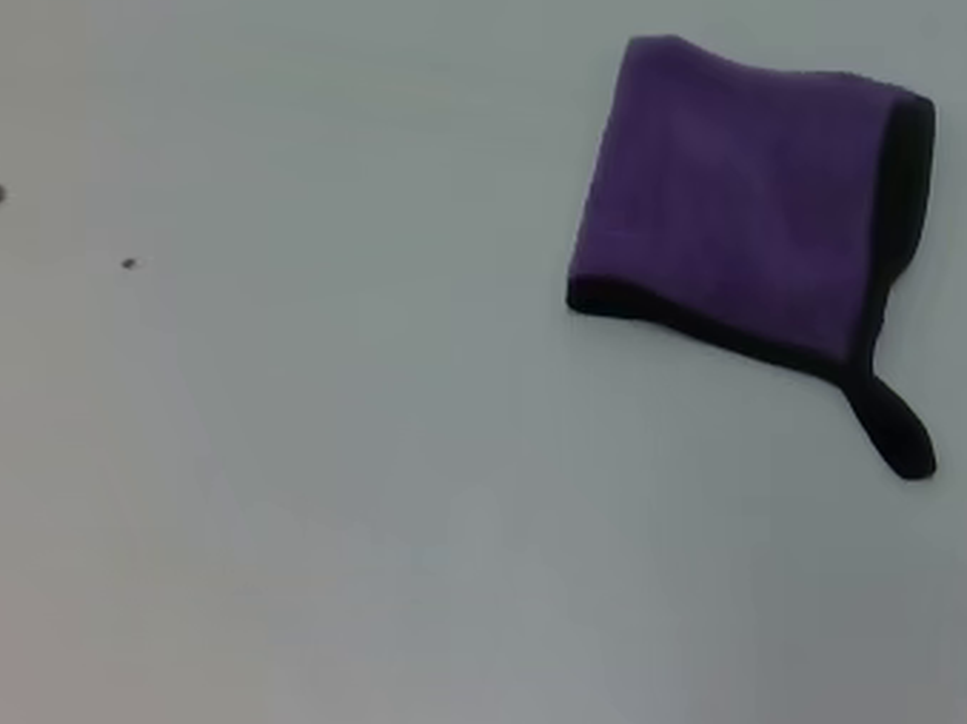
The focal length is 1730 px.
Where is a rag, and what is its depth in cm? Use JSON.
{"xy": [751, 198], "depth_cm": 59.9}
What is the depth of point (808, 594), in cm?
53.9
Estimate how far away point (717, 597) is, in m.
0.538
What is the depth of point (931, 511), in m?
0.556
